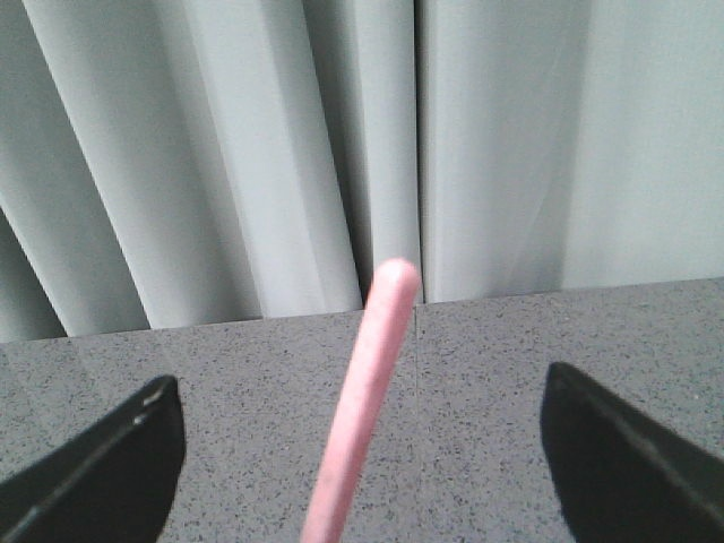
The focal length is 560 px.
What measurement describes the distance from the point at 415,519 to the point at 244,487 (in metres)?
0.103

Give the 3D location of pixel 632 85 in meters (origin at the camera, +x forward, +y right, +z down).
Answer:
(0.398, 0.194, -0.122)

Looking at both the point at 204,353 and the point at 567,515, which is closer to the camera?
the point at 567,515

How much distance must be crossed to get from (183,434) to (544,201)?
389mm

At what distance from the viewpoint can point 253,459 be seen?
0.348 m

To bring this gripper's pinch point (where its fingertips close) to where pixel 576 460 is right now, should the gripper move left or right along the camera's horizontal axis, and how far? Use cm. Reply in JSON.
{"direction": "right", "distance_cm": 3.6}

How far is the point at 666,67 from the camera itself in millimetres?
384

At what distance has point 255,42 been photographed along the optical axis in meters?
0.372

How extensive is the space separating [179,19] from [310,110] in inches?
4.30

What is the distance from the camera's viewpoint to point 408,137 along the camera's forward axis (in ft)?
1.322

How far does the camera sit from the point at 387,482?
0.319 meters

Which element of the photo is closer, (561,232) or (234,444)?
(234,444)

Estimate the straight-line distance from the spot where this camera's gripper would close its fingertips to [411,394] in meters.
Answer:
0.269

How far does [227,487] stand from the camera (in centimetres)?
33.3

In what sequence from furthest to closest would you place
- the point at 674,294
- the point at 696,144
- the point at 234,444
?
the point at 674,294 > the point at 696,144 > the point at 234,444

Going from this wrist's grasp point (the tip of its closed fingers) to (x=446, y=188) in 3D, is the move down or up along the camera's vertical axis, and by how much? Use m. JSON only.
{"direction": "up", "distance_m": 0.084}

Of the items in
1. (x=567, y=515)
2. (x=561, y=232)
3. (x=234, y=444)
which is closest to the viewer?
(x=567, y=515)

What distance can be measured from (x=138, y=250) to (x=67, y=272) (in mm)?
82

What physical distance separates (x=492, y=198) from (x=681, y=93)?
0.472 feet

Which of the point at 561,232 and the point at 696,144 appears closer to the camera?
the point at 696,144

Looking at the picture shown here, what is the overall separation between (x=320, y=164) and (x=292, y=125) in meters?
0.038

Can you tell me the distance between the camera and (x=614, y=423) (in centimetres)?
8.8

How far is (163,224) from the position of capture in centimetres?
45.0

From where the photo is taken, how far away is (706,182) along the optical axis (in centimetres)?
41.0

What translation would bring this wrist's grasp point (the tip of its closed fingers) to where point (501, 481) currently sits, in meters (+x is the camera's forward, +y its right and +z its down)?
(0.193, 0.076, 0.091)

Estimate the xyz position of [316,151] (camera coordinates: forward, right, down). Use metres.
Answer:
(0.415, -0.031, -0.080)

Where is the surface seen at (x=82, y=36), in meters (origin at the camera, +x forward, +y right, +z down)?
(0.374, -0.184, -0.147)
